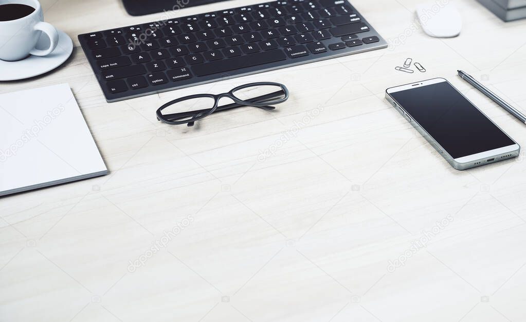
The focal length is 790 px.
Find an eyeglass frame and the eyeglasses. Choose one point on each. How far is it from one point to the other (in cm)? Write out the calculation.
Eyeglass frame: at (219, 96), depth ≈ 75.1 cm
Eyeglasses: at (211, 102), depth ≈ 76.7 cm
Difference in the image plane ≈ 1.0 cm
Depth difference = 76.7 - 75.1 = 1.6 cm
Straight-line distance = √(difference in the image plane² + depth difference²) = √(1.0² + 1.6²) = 1.9 cm
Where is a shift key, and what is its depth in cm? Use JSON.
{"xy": [123, 72], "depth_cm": 78.2}
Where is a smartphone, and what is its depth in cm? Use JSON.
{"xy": [452, 123], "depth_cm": 73.7}
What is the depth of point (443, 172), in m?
0.707
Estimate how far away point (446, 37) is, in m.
0.857
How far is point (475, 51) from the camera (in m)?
0.839
